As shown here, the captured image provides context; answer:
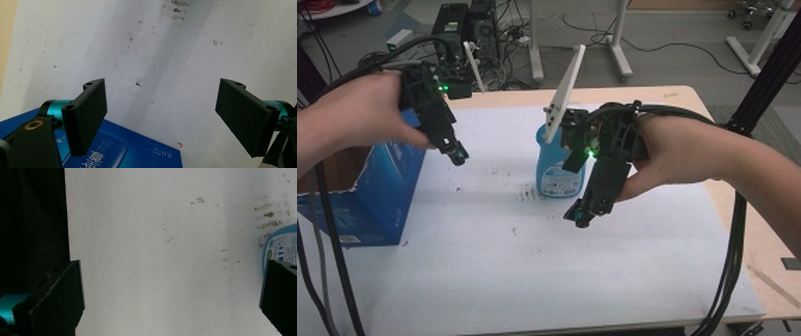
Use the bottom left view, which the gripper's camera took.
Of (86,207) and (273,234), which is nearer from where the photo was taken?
(273,234)

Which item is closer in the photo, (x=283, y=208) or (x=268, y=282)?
(x=268, y=282)

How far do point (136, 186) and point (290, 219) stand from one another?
18.4 cm

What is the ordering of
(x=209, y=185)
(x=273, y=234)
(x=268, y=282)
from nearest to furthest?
1. (x=268, y=282)
2. (x=273, y=234)
3. (x=209, y=185)

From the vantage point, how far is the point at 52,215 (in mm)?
291

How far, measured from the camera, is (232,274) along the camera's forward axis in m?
0.26

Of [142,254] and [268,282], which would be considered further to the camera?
[142,254]

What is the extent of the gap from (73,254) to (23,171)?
125 millimetres

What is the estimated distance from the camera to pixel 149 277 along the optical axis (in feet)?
0.89

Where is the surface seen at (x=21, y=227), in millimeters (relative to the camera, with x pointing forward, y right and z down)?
(282, -158, -31)

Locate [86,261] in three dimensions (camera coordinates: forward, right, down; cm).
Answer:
(28.1, -7.6, 1.2)

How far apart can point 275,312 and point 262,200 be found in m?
0.21

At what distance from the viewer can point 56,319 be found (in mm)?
77

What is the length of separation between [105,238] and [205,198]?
13.0 centimetres

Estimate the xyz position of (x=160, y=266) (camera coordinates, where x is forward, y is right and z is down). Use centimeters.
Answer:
(27.2, 1.4, 1.7)

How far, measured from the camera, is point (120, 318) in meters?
0.27

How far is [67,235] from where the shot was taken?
11.45 inches

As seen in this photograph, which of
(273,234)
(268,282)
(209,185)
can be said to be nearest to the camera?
(268,282)

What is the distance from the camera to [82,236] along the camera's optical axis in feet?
0.93

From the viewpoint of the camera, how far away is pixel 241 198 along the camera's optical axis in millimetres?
270

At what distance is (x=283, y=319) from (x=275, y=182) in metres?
0.23

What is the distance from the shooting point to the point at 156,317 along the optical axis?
26.8cm

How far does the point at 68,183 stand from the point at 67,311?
0.24 meters
